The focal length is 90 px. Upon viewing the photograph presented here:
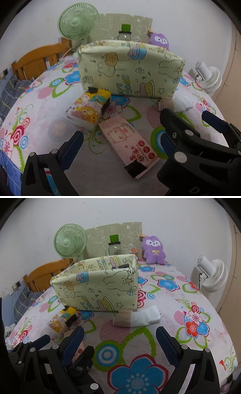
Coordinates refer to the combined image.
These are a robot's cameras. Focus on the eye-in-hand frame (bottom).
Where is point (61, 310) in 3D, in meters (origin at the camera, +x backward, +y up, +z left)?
(-0.197, -0.022, 0.142)

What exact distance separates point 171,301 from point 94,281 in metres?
0.187

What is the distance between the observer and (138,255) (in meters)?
0.533

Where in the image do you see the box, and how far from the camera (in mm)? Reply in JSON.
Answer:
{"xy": [98, 288], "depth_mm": 169}

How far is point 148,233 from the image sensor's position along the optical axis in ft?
1.584

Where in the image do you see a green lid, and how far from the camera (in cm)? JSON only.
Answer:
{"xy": [114, 238], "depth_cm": 43.0}

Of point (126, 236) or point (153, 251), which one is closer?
point (153, 251)

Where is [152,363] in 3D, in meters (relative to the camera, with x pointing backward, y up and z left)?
(-0.107, -0.091, -0.049)

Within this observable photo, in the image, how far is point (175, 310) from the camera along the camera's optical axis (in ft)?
0.599

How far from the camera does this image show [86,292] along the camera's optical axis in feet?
0.582

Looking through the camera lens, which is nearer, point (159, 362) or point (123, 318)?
point (159, 362)

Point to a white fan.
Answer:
[211,276]

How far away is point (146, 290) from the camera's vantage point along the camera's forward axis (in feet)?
0.853

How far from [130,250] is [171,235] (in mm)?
339

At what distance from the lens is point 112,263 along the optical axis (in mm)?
275

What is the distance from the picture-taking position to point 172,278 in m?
0.315

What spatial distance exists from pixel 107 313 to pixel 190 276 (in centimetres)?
79.9

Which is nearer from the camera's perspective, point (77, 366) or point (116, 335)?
point (77, 366)

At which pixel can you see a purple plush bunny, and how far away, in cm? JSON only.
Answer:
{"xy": [153, 250], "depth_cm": 44.4}

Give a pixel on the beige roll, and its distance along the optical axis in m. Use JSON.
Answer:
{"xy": [122, 320], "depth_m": 0.168}

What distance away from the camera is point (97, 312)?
213 millimetres

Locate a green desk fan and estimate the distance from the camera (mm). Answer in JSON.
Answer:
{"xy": [69, 241], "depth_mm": 360}

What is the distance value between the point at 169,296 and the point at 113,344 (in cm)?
18.6
